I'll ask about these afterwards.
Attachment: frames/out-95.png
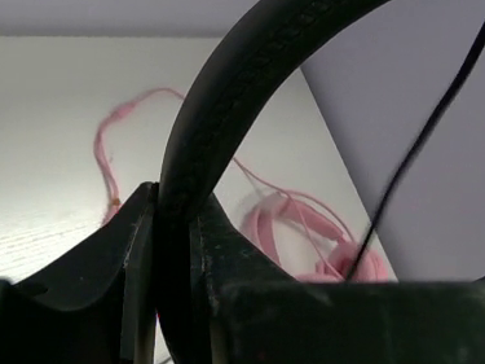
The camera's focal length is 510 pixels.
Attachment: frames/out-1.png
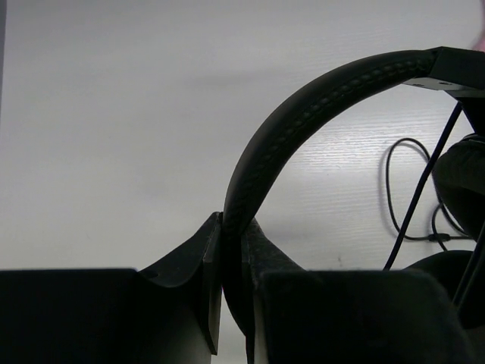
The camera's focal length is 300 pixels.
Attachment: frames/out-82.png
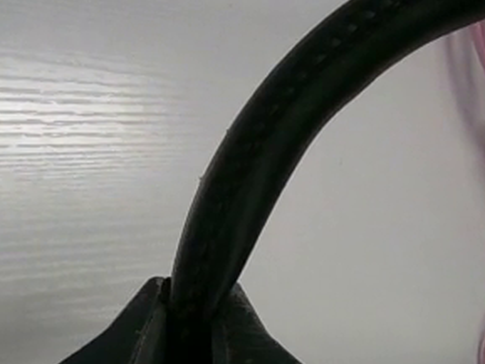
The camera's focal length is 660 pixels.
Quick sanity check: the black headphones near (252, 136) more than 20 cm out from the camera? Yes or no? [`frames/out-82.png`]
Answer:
No.
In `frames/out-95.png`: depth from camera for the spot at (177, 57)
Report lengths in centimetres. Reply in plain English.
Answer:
About 79.2 cm.
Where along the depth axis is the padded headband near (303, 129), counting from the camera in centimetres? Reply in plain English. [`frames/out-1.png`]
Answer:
About 10.2 cm from the camera.
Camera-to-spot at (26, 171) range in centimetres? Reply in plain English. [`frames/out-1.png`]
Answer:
It's 38.0 cm away.
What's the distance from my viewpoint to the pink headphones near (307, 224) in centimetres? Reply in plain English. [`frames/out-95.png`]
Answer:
Its depth is about 79.4 cm.
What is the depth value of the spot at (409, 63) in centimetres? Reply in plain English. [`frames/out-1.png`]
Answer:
The depth is 10.0 cm.
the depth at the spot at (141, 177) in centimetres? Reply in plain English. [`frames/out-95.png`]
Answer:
Estimated at 66.3 cm.
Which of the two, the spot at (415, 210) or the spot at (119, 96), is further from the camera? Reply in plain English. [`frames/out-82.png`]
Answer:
The spot at (415, 210) lies farther out.
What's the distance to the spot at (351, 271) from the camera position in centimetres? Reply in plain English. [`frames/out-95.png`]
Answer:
It's about 72.9 cm away.
